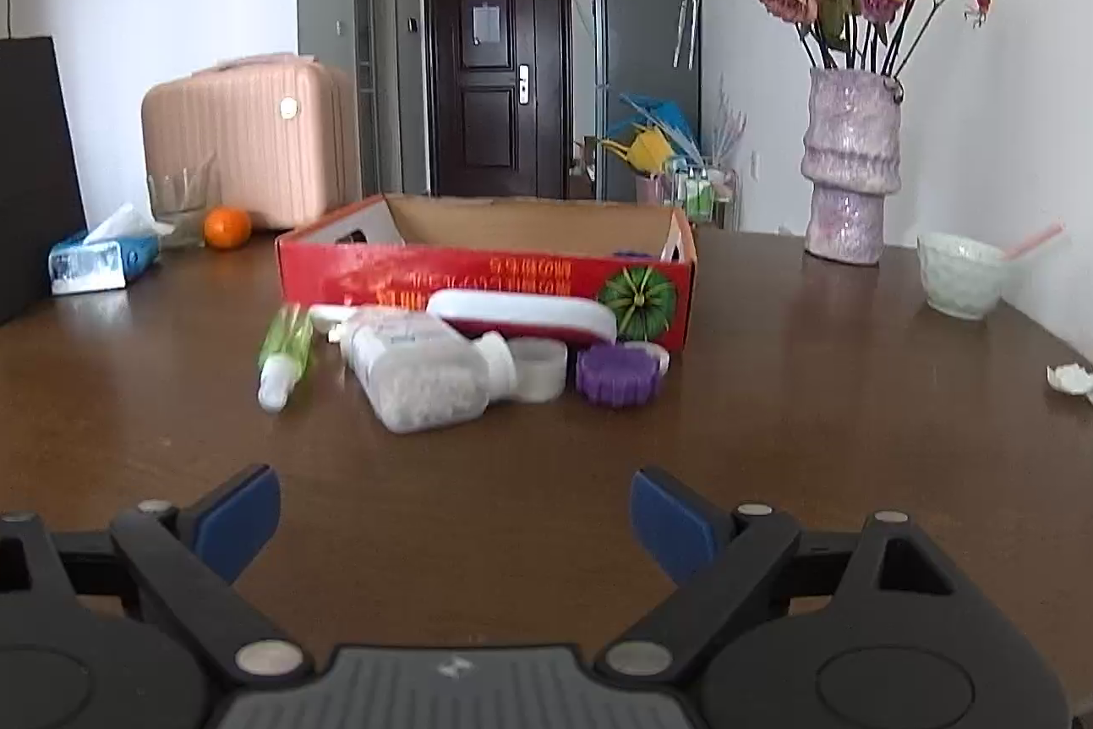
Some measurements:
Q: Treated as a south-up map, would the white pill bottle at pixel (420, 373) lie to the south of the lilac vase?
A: No
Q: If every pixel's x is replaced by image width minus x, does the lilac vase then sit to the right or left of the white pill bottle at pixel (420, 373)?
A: Left
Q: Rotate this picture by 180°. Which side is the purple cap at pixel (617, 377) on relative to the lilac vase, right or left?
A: Right
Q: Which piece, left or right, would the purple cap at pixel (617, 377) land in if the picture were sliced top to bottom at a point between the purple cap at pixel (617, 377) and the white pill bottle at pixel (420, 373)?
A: Right
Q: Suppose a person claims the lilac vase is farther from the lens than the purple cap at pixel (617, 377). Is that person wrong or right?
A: Right
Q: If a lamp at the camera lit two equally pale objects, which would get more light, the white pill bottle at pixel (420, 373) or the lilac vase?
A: The white pill bottle
